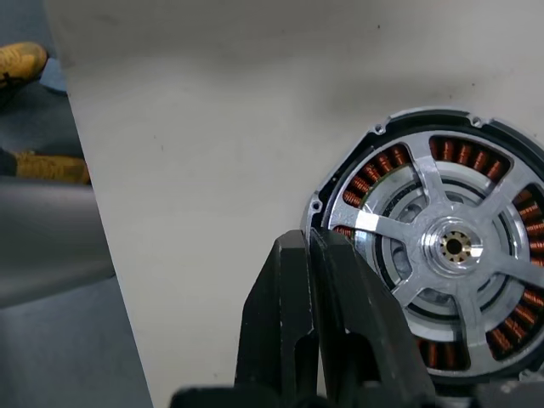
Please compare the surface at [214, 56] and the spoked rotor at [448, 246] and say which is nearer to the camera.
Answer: The spoked rotor at [448, 246], by the look of it.
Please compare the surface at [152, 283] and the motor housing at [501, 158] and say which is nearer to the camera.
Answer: The motor housing at [501, 158], by the look of it.
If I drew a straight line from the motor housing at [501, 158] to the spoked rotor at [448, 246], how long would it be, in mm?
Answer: About 37 millimeters apart.
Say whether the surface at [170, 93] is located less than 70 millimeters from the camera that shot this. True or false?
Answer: False
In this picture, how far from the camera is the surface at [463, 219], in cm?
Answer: About 10.9 centimeters.
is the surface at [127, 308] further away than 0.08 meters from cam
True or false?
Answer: True
